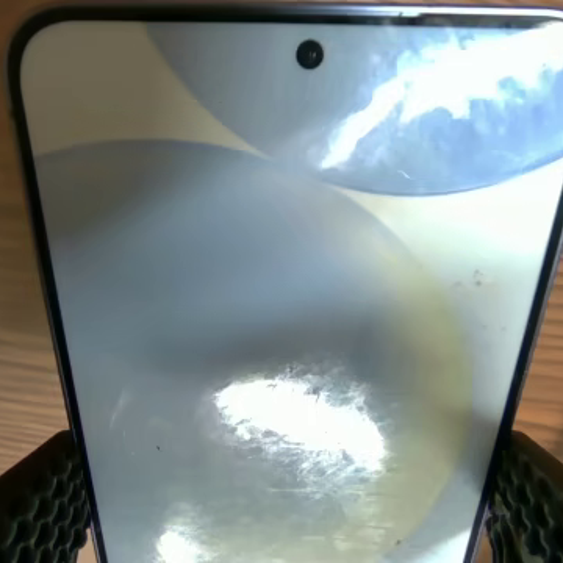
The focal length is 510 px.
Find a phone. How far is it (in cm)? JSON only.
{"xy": [305, 163], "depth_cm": 6.7}
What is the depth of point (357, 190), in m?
0.068
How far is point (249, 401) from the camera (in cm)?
8.2
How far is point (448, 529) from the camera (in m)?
0.095
